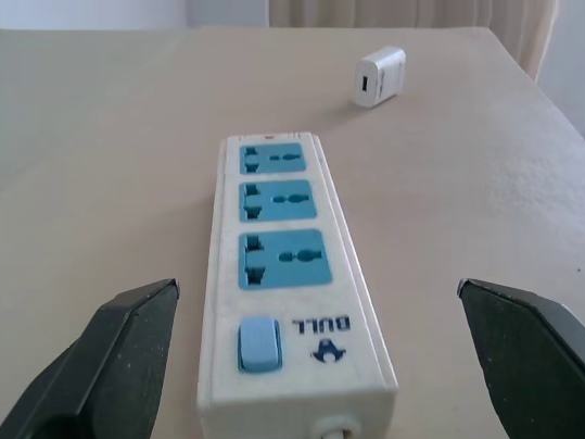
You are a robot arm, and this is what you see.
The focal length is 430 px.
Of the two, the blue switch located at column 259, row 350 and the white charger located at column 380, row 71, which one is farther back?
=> The white charger is the farther one.
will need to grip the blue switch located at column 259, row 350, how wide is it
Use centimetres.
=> I'd say 1.1 centimetres.
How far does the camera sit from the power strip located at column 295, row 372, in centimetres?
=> It's roughly 11.3 centimetres from the lens.
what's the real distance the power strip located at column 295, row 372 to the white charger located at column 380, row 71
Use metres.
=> The distance is about 0.295 metres.
